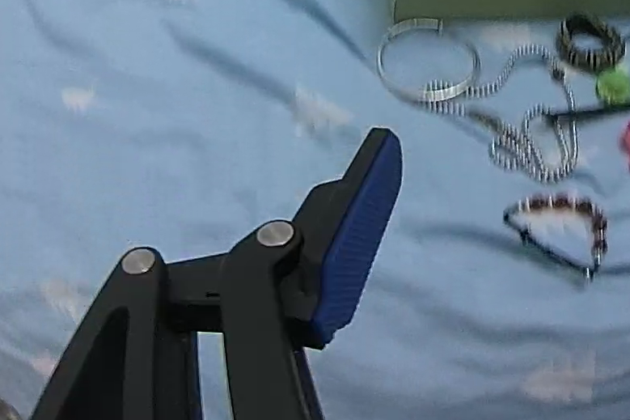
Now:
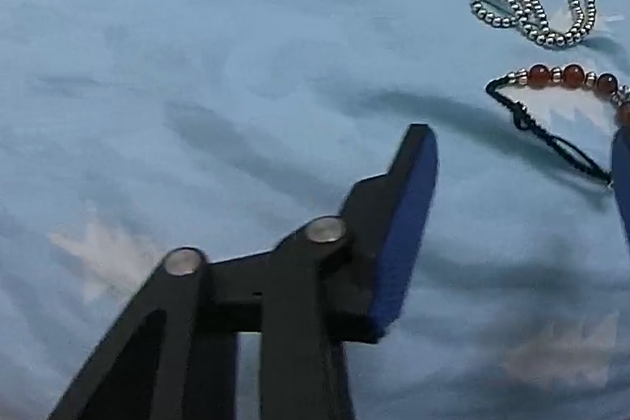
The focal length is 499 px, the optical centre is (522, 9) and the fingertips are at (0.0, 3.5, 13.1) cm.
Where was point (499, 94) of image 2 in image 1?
[511, 221]
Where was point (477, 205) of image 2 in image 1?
[498, 290]
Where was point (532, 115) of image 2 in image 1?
[534, 234]
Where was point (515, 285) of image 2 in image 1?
[527, 337]
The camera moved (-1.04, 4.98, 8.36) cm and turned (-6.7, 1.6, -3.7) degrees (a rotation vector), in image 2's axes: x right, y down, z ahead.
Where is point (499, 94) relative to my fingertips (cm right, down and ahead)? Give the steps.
In image 1: (511, 221)
Lens distortion: too large to triangulate
Depth ≈ 16.5 cm
Right of the camera = (x - centre x) × depth / focal length = (499 - 522) × 16.5 / 499 = -0.8 cm
Down from the camera = (y - centre y) × depth / focal length = (94 - 9) × 16.5 / 499 = 2.8 cm
Offset = (right, down, depth) - fingertips = (-0.8, 2.8, 16.5) - (0.0, 3.5, 13.1) = (-0.8, -0.7, 3.4) cm
Is that point where the fingertips would close? no
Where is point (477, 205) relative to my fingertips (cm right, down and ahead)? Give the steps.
In image 1: (498, 290)
Lens distortion: too large to triangulate
Depth ≈ 13.9 cm
Right of the camera ≈ -1.3 cm
Down from the camera ≈ 5.8 cm
Offset = (right, down, depth) - fingertips = (-1.3, 5.8, 13.9) - (0.0, 3.5, 13.1) = (-1.3, 2.3, 0.8) cm
Is that point where the fingertips would close? no
